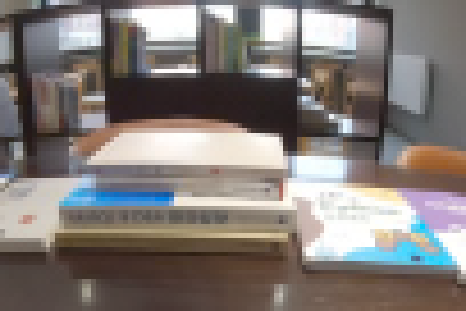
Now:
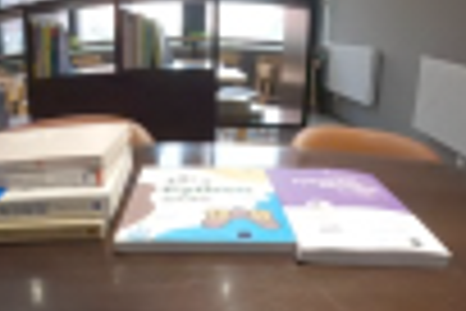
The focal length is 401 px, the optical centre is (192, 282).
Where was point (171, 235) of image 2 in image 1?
[355, 255]
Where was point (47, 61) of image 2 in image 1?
[125, 59]
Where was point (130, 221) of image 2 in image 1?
[309, 238]
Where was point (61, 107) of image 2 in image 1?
[141, 107]
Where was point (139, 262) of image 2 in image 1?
[332, 281]
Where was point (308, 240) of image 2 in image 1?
out of view
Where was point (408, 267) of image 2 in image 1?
out of view
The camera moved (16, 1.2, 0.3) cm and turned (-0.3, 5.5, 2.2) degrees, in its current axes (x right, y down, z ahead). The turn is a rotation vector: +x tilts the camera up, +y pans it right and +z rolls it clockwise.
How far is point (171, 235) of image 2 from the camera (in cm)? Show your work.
In image 1: (355, 255)
Lens distortion: too large to triangulate
Depth ≈ 42.8 cm
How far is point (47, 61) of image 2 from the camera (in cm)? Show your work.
In image 1: (125, 59)
Lens distortion: too large to triangulate
Depth ≈ 143.0 cm
